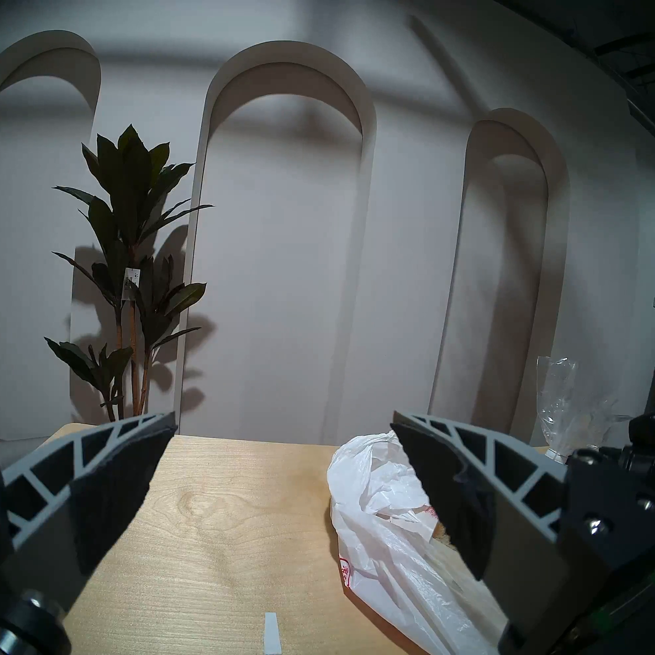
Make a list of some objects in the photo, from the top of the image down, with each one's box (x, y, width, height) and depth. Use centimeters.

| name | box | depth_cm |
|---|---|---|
| green potted plant | [46, 125, 166, 295] | 106.5 |
| white plastic bag | [328, 431, 178, 224] | 30.9 |

